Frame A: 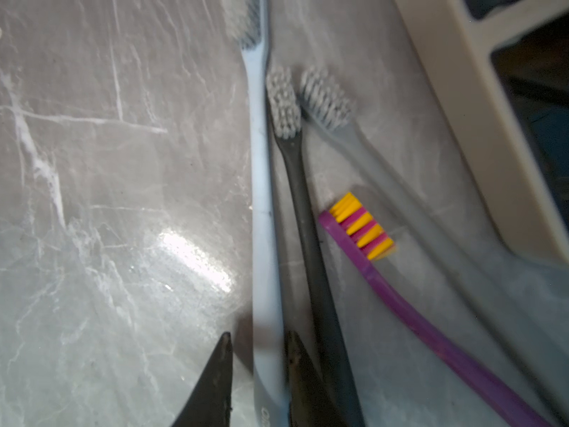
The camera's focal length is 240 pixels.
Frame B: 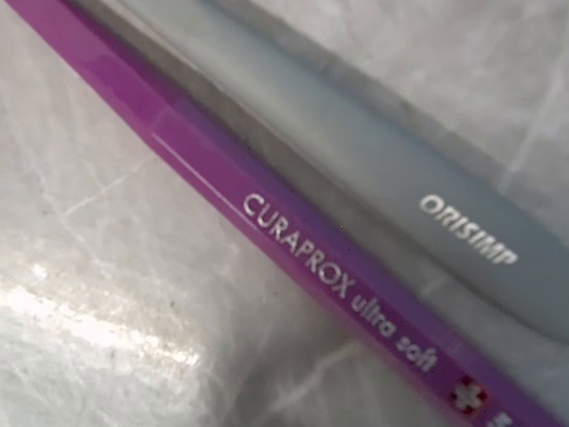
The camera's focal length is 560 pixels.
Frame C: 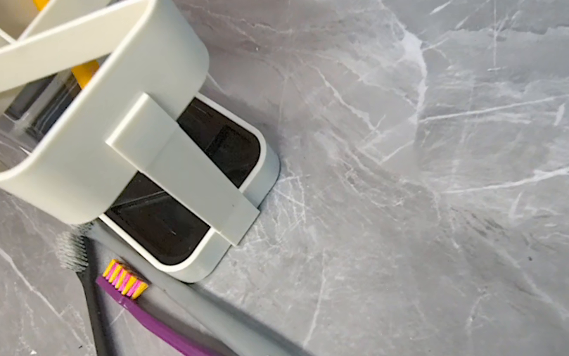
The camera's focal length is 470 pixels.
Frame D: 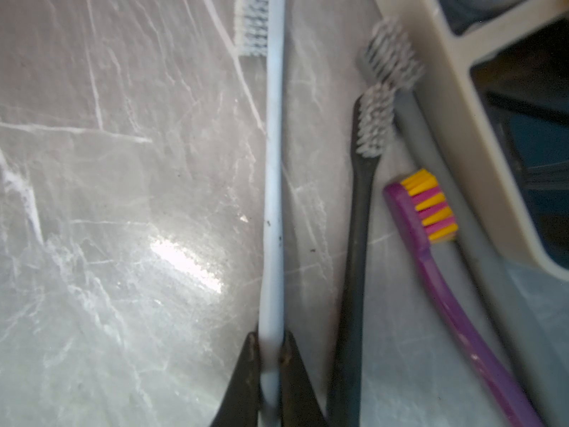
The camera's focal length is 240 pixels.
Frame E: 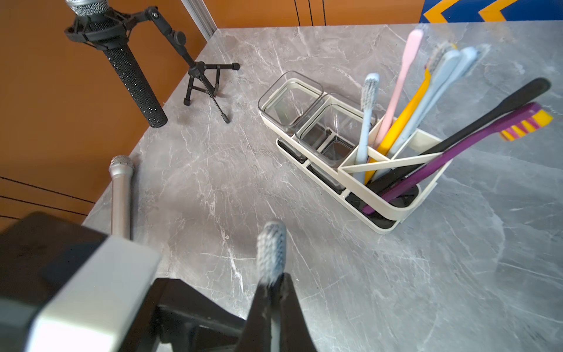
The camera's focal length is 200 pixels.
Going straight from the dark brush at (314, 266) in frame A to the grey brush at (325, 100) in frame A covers 0.054 m.
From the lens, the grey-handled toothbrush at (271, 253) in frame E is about 0.088 m away.
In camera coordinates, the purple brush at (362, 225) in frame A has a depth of 0.082 m.
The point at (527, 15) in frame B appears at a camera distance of 0.096 m.
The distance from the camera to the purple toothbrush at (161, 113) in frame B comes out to 0.099 m.
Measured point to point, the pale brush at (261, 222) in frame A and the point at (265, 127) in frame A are 0.033 m apart.
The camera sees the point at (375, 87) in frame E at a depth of 0.142 m.
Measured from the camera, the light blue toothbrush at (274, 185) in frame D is 0.089 m away.
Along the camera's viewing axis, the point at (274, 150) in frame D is 0.087 m out.
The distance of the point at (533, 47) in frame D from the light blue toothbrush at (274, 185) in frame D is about 0.088 m.
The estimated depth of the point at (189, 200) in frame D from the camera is 0.092 m.
